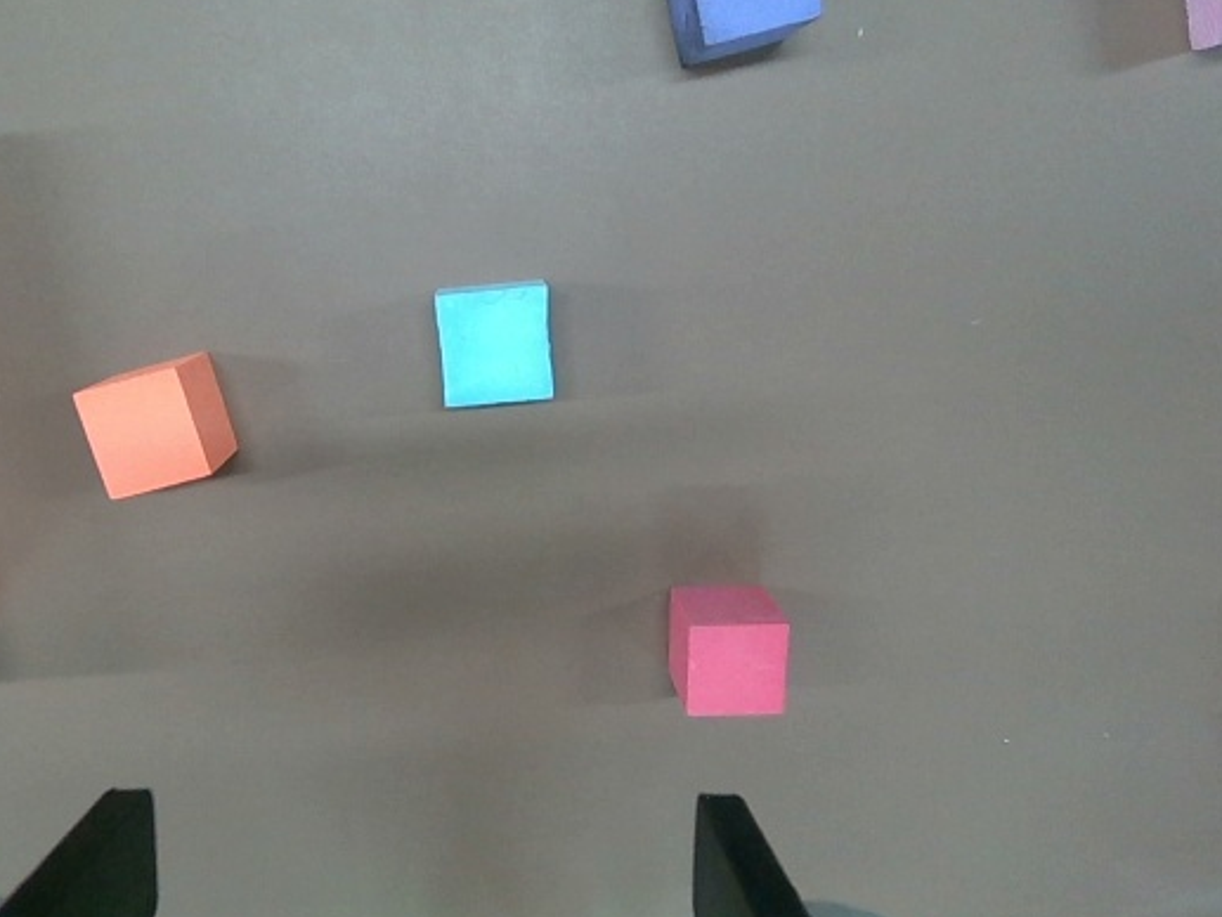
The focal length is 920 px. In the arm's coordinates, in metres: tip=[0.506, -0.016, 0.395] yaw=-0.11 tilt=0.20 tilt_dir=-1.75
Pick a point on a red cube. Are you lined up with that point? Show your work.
Red cube: at (731, 653)
Spot straight below the gripper: (475, 403)
Offset right in the image ≈ 0.145 m
Offset up in the image ≈ -0.150 m
Image right, in the arm's axes = (cos(yaw), sin(yaw)) = (cos(-0.11), sin(-0.11)) = (0.994, -0.110)
Image up, in the arm's axes = (-sin(yaw), cos(yaw)) = (0.110, 0.994)
Move = offset right × image right + offset up × image up = 0.145 × (0.994, -0.110) + (-0.150) × (0.110, 0.994) = (0.128, -0.165) m
New position = tip + move = (0.506, -0.016) + (0.128, -0.165) = (0.634, -0.181) m
Length of the move = √(0.128² + (-0.165)²) = 0.209 m
Lined up (within 0.02 m)? 0.209 ≥ 0.02, so no
